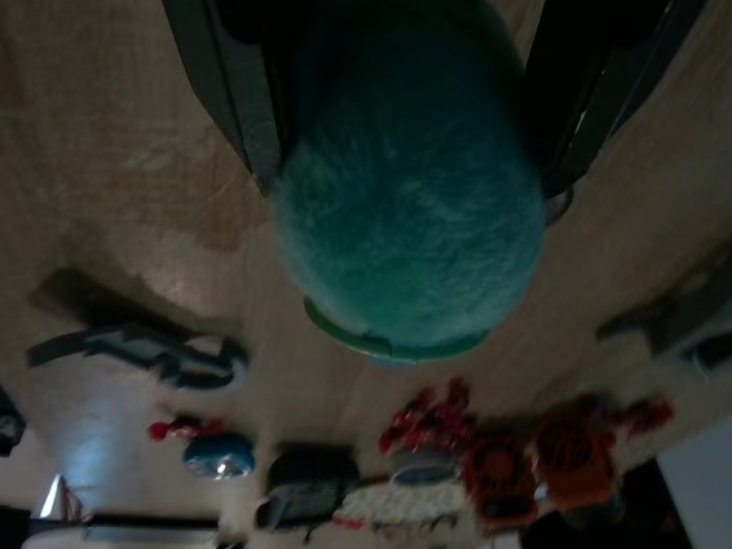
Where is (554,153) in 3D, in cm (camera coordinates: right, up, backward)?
(2.9, 1.9, -8.0)

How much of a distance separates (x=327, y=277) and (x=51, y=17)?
0.18 m

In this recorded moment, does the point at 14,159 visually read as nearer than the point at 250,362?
Yes

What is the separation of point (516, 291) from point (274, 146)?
52mm

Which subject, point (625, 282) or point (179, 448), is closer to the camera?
point (625, 282)

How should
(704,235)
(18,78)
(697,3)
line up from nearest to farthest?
(697,3), (18,78), (704,235)

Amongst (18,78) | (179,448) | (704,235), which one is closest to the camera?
(18,78)

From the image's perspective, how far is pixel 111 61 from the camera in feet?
0.67

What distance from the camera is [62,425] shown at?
482mm

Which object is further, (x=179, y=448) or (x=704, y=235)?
(x=179, y=448)

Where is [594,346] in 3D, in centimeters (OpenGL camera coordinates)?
(19.8, -6.3, -44.2)

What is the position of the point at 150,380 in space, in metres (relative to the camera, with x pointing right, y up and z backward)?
(-0.179, -0.088, -0.425)

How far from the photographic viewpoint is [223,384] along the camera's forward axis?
0.41 meters

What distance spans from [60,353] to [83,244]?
0.285 ft

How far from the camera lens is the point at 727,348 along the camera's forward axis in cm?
35.9

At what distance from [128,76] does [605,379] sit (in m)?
0.48

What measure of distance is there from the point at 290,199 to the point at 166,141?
0.18m

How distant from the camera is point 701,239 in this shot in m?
0.33

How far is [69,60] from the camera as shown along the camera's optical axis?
20.1cm

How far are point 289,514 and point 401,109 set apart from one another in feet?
2.09

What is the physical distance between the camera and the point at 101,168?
0.25 metres

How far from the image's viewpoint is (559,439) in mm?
538

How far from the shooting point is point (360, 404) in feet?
1.63
